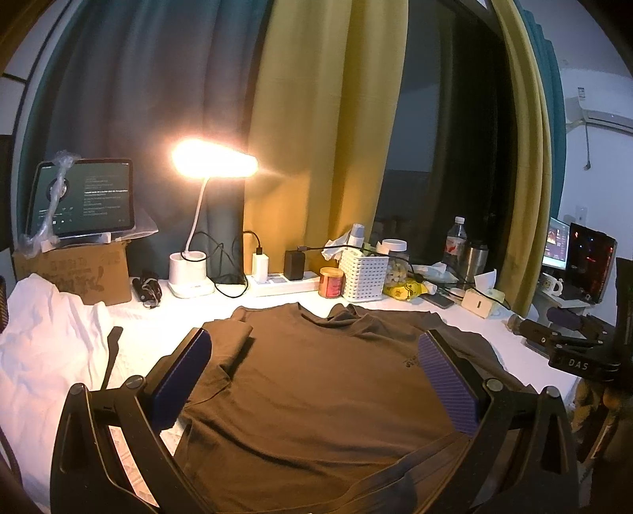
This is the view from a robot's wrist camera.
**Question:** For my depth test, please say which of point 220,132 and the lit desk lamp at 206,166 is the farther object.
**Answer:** Point 220,132.

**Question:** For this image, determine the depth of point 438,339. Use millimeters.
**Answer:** Approx. 89 millimeters.

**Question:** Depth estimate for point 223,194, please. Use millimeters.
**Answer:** Approx. 490 millimeters.

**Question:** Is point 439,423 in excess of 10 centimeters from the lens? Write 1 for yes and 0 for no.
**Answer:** 1

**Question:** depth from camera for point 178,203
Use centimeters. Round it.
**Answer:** Approx. 45 centimeters.

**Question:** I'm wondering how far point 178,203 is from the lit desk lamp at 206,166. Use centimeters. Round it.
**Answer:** Approx. 15 centimeters.

